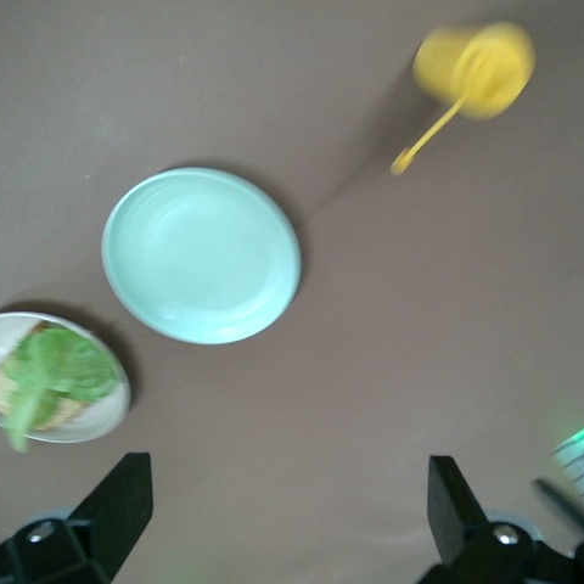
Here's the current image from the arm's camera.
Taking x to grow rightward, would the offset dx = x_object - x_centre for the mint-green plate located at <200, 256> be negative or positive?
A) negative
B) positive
A) negative
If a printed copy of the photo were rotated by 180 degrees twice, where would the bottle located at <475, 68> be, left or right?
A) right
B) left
A) right
